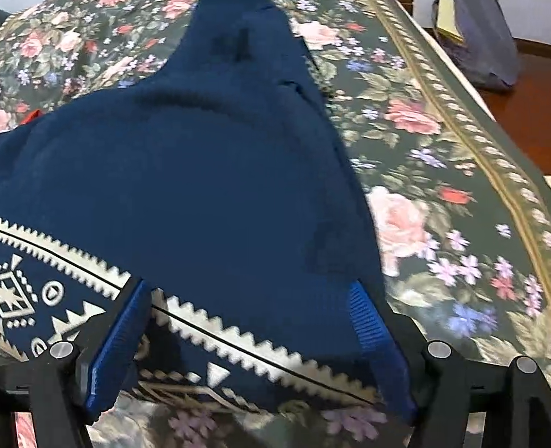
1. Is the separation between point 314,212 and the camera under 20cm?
Yes.
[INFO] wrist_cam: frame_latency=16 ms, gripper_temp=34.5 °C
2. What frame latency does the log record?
16 ms
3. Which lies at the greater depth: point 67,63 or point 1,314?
Point 67,63.
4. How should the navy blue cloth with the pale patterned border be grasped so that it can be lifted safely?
It should be pinched gently at an edge, taking care not to catch the floral fabric beneath it.
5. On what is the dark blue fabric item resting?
The dark blue fabric item is resting on a cloth with a floral pattern.
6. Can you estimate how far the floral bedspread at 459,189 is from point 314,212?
Just about 12.0cm.
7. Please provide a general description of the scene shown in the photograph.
A navy blue fabric item with a pale leafy and floral border is spread out over a dark greenish cloth patterned with pink, red and purple flowers. Black gripper fingers are visible along the bottom of the view, and part of a brown surface with a dark blue item appears in the upper right corner.
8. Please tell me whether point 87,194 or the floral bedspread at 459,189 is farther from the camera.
I think the floral bedspread at 459,189.
